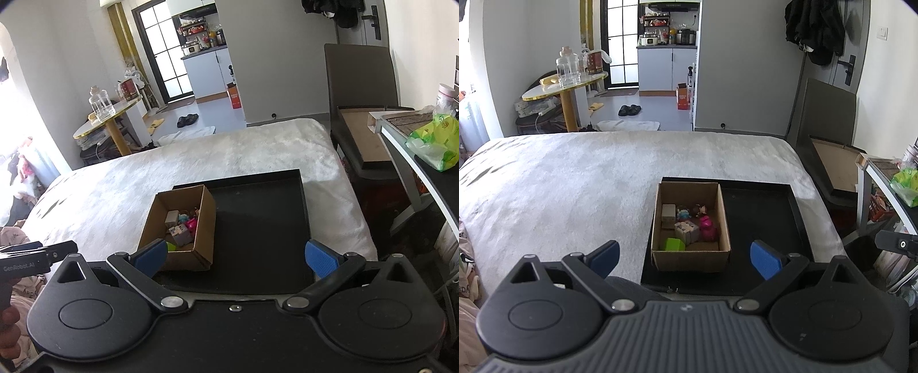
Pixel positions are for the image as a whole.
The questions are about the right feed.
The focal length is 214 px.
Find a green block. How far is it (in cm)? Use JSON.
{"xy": [675, 244], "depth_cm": 40.4}
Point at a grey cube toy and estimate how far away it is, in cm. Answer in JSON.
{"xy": [687, 229], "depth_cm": 43.7}
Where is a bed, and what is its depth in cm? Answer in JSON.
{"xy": [574, 184], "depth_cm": 61.5}
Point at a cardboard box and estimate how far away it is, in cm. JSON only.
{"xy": [691, 259], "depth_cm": 36.3}
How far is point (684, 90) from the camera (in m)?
2.06
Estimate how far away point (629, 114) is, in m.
2.07
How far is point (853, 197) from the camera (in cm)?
60.0
